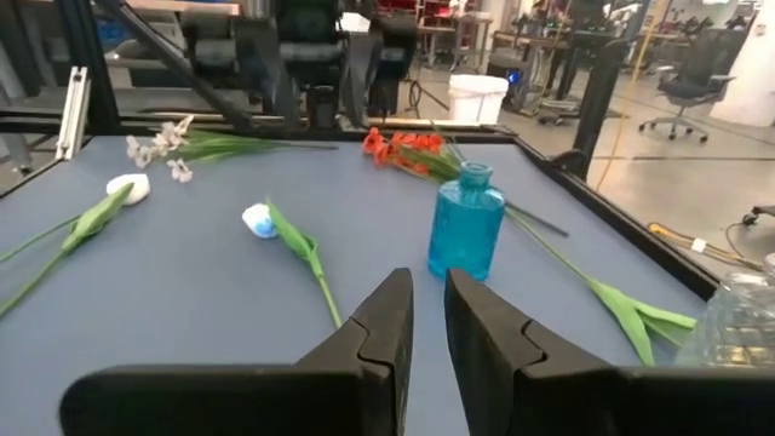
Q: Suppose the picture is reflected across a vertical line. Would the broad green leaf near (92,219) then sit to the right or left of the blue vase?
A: right
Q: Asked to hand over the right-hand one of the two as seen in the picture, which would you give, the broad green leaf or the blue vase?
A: the blue vase
